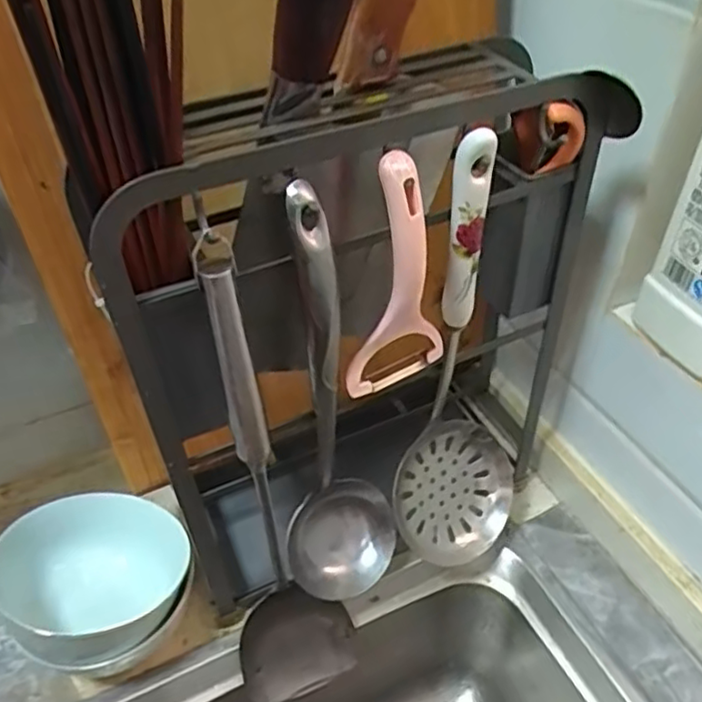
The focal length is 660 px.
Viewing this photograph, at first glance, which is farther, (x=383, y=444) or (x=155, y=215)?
(x=383, y=444)

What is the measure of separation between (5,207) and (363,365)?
22.9 centimetres

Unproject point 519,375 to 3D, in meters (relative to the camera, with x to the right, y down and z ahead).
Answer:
(0.166, 0.024, 0.653)

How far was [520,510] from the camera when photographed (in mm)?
609

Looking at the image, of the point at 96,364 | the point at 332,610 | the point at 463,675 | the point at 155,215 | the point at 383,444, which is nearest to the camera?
the point at 155,215

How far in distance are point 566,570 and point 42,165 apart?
19.76 inches

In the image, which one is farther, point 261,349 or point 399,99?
point 261,349

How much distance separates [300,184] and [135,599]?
367 millimetres

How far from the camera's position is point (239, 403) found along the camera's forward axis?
368mm

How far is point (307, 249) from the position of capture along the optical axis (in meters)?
0.333

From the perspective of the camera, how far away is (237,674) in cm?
51.4

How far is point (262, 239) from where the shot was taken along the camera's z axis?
388 millimetres

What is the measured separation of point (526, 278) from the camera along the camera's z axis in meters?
0.461

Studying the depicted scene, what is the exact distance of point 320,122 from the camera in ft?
1.082

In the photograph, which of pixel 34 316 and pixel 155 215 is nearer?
pixel 155 215

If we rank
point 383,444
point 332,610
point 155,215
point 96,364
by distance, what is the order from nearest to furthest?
1. point 155,215
2. point 96,364
3. point 332,610
4. point 383,444

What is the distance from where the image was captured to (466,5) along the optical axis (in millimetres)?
476

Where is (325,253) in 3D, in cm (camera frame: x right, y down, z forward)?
(-1.3, -5.0, 33.7)

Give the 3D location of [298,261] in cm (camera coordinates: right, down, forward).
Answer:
(-2.7, -4.6, 33.7)

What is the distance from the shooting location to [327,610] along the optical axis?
52.1 centimetres

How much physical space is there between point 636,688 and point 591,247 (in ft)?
1.083

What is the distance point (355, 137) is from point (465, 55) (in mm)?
98

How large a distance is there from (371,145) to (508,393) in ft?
1.233
